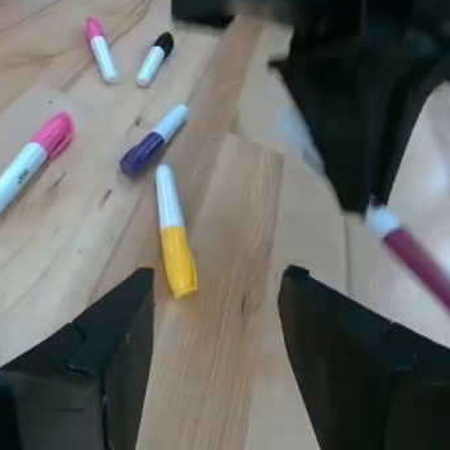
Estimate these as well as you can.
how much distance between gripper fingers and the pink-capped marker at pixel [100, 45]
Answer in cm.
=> About 27.0 cm from the pink-capped marker at pixel [100, 45].
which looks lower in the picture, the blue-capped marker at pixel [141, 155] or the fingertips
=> In the picture, the fingertips appear lower than the blue-capped marker at pixel [141, 155].
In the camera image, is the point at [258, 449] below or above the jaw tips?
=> In the camera image, the point at [258, 449] is below the jaw tips.
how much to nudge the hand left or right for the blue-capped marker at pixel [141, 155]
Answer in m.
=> Roughly 0.033 m left.
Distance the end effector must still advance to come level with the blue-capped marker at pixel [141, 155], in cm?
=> Approx. 14.5 cm.
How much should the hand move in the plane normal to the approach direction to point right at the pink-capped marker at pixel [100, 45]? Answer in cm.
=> The alignment correction needed for the pink-capped marker at pixel [100, 45] in the tool frame is 7.2 cm left and 6.5 cm up.
